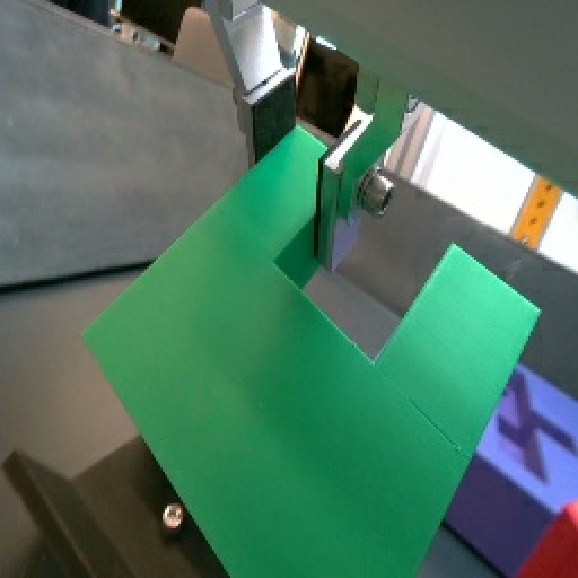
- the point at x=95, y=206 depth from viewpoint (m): 0.332
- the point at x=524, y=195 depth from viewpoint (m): 0.539
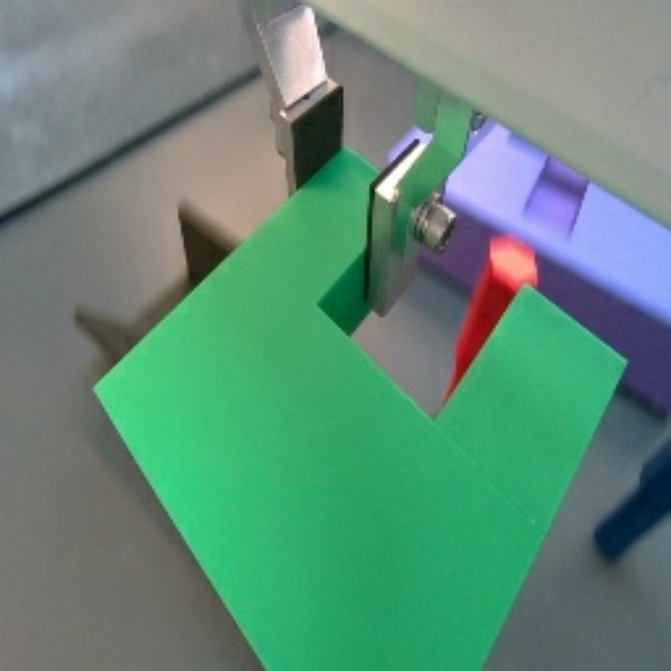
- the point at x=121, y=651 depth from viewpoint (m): 0.182
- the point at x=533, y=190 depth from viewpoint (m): 0.308
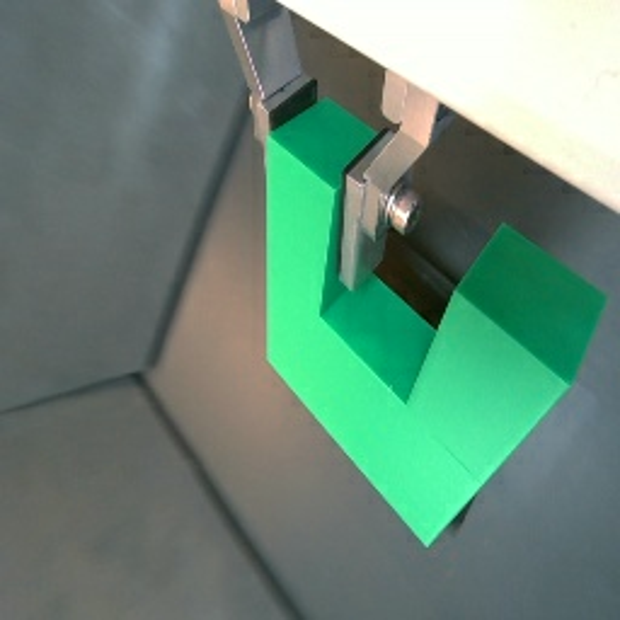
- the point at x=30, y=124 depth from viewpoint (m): 0.294
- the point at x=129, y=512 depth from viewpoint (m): 0.332
